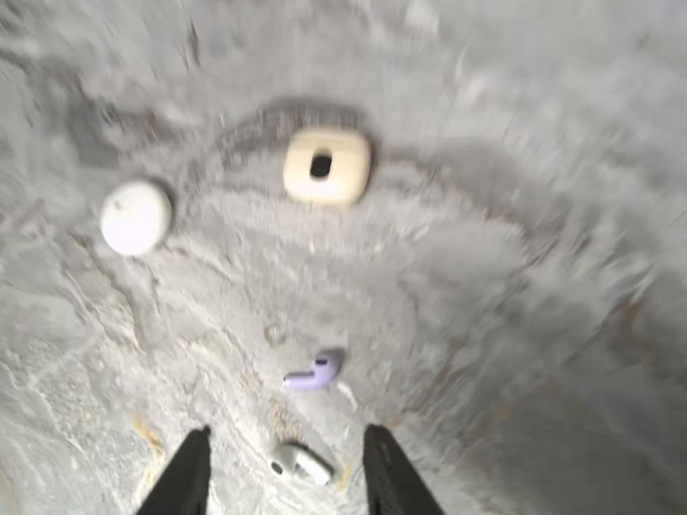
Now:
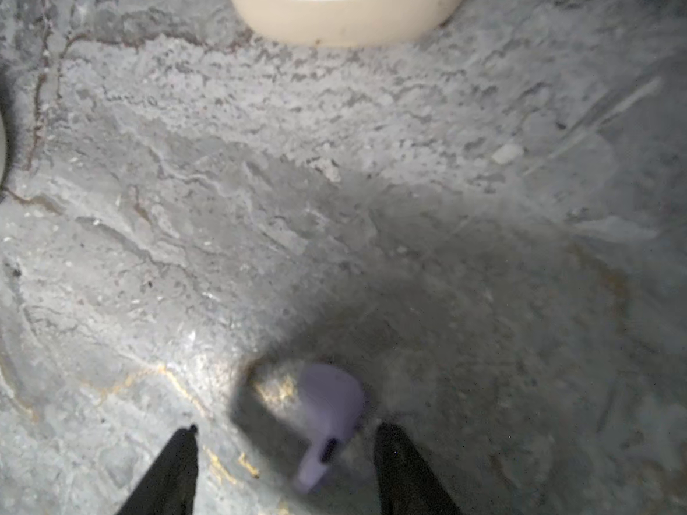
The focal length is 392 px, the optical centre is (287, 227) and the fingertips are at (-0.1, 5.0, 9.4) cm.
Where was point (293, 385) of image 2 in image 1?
[285, 338]
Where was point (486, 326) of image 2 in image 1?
[367, 313]
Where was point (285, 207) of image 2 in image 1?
[292, 261]
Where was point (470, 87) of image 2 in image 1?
[366, 223]
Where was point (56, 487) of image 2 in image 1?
[149, 395]
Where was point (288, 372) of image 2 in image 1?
[284, 331]
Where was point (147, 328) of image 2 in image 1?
[220, 311]
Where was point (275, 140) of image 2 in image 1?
[291, 234]
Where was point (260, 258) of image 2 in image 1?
[278, 281]
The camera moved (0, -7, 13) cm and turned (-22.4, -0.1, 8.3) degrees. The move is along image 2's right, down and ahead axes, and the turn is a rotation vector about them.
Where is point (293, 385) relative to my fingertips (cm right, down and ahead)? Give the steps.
In image 1: (285, 338)
Lens distortion: small
Without the rotation = (285, 338) rotated by (22.4, 0.1, -8.3) degrees = (290, 181)
Shift in y = 181 − 385 = -204 px
Pixels from centre = 181 − 227 = -46 px
Depth = (focal length × move down − pixels from centre × move ahead) / shift = (392 × (-7) − (-46) × 13) / (-204) = (-2744 − (-598)) / (-204) = -2146 / (-204) = 10.5 cm
Right of the camera ≈ 0.2 cm
Down from the camera ≈ 4.0 cm
From the fingertips = (right, down, depth) − fingertips = (0.2, 4.0, 10.5) − (-0.1, 5.0, 9.4) = (0.3, -1.0, 1.1) cm
Is that point where the fingertips would close? maybe
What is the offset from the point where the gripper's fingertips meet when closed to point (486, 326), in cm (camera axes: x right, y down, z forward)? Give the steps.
In image 1: (367, 313)
Lens distortion: small
Without the rotation = (367, 313) rotated by (22.4, 0.1, -8.3) degrees = (368, 146)
Shift in y = 146 − 326 = -180 px
Pixels from centre = 146 − 227 = -81 px
Depth = (focal length × move down − pixels from centre × move ahead) / shift = (392 × (-7) − (-81) × 13) / (-180) = (-2744 − (-1053)) / (-180) = -1691 / (-180) = 9.4 cm
Right of the camera ≈ 4.8 cm
Down from the camera ≈ 2.2 cm
From the fingertips = (right, down, depth) − fingertips = (4.8, 2.2, 9.4) − (-0.1, 5.0, 9.4) = (4.9, -2.8, 0.0) cm
Is that point where the fingertips would close? no
